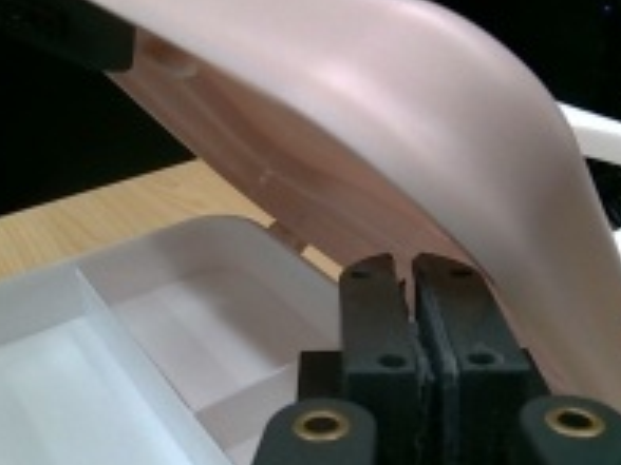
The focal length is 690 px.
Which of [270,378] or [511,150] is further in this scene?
[270,378]

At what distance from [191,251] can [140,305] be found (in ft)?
0.11

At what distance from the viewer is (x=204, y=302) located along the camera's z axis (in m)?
0.30

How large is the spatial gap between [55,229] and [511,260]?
0.54 meters

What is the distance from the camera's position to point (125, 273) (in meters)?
0.30

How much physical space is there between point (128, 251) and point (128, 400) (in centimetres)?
7.2

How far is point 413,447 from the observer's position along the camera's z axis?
0.07m

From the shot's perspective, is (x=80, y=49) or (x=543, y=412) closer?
(x=543, y=412)

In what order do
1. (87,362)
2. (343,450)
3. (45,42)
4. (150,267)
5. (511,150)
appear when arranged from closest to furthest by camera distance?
1. (343,450)
2. (511,150)
3. (45,42)
4. (87,362)
5. (150,267)

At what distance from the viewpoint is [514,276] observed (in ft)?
0.28

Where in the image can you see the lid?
(359, 58)

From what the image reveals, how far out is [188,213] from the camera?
59.4 centimetres

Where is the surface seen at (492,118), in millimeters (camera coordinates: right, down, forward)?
(22, -14, 83)

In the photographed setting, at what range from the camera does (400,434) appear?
7.4 centimetres

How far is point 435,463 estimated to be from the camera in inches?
3.05

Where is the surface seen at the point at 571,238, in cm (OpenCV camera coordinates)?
(3.5, 0.1, 9.1)

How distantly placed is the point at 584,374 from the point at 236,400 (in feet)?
0.47

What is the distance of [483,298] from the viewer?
9.0 cm
